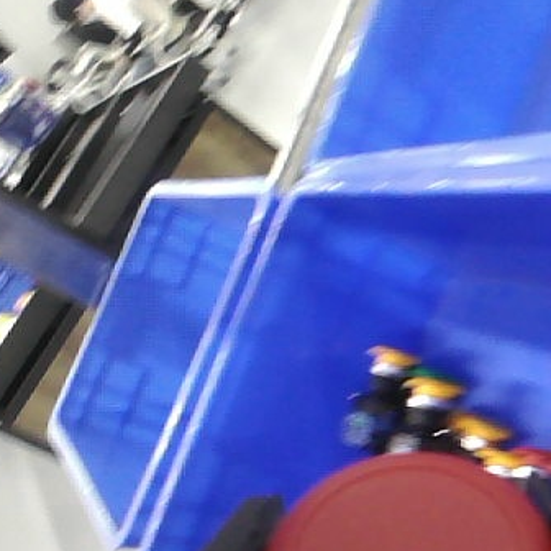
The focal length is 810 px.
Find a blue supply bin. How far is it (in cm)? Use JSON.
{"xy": [117, 417], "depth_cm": 103.4}
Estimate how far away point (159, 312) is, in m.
1.04
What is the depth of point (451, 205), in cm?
44.5
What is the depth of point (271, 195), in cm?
65.6
